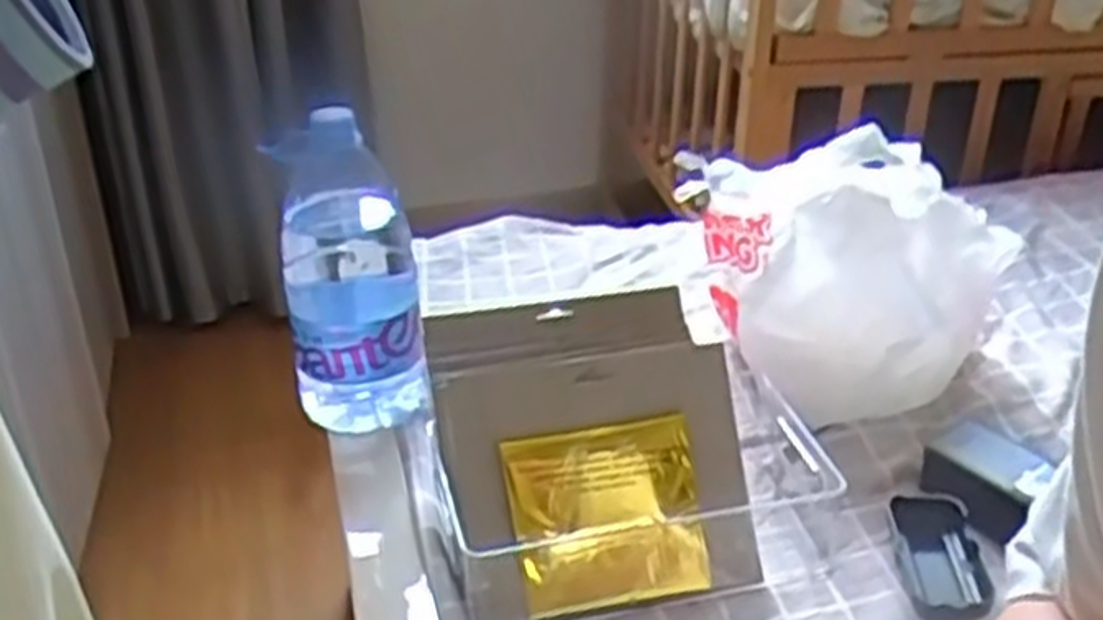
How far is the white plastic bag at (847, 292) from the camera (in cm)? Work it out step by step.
Edge pixels: (705, 244), (1022, 244)
True size ~ 25.6 cm
Size in the image = 1022 - 705 = 317 px
Focal length ~ 1180 px
Depth = focal length * true size / size in the image = 1180 * 25.6 / 317 = 95.3 cm
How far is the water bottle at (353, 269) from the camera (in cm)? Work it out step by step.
Edge pixels: (324, 106), (372, 431)
True size ~ 25.3 cm
Size in the image = sqrt((372 - 324)**2 + (431 - 106)**2) = 329 px
Depth = focal length * true size / size in the image = 1180 * 25.3 / 329 = 90.7 cm
